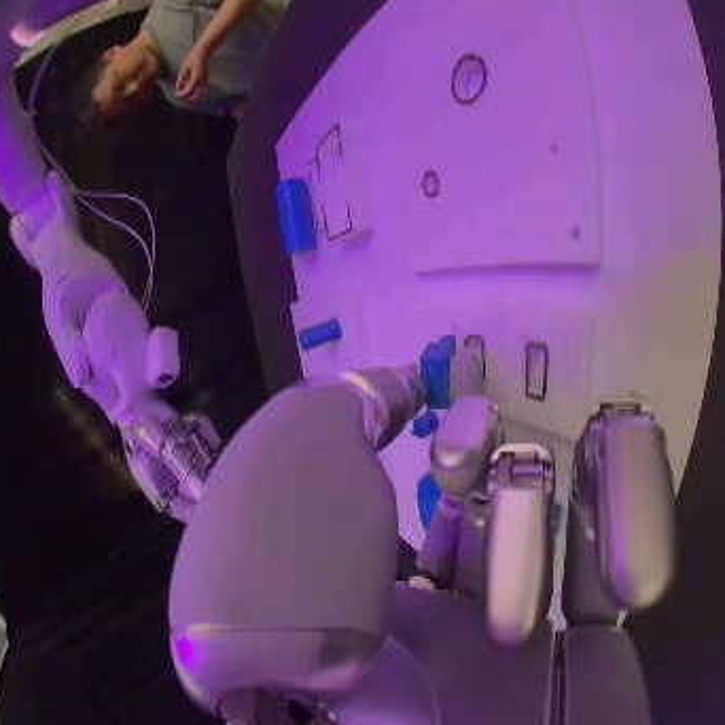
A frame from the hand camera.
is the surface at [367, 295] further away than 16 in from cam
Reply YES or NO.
NO
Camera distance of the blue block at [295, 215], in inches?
Roughly 9.9 in.
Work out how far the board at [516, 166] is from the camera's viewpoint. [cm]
About 11.2 cm.
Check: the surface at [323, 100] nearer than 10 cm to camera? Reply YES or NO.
NO
